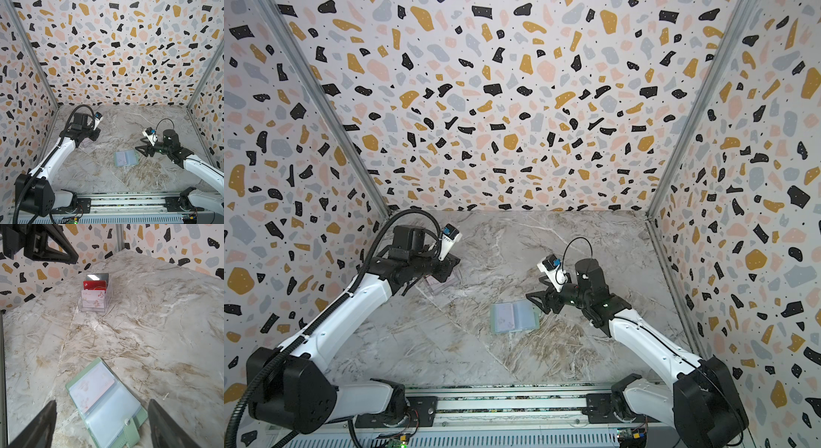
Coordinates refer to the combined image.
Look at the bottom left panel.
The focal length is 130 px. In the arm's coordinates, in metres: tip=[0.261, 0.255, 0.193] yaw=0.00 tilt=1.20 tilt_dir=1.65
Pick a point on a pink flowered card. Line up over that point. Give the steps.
Pink flowered card: pixel (96, 385)
Spot straight below the gripper: (120, 433)
Offset right in the image ≈ -0.044 m
Offset up in the image ≈ 0.081 m
Image right, in the arm's axes = (cos(yaw), sin(yaw)) = (cos(0.00), sin(0.00)) = (1.000, 0.000)
Image up, in the arm's axes = (-sin(yaw), cos(yaw)) = (0.000, 1.000)
Move = offset right · image right + offset up · image up = -0.044 · (1.000, 0.000) + 0.081 · (0.000, 1.000) = (-0.044, 0.081) m
Goal = tip + move = (0.261, 0.255) + (-0.044, 0.081) = (0.217, 0.336) m
Length of the move = √((-0.044)² + 0.081²) = 0.092 m
Already lined up (within 0.02 m)? 0.092 ≥ 0.02, so no
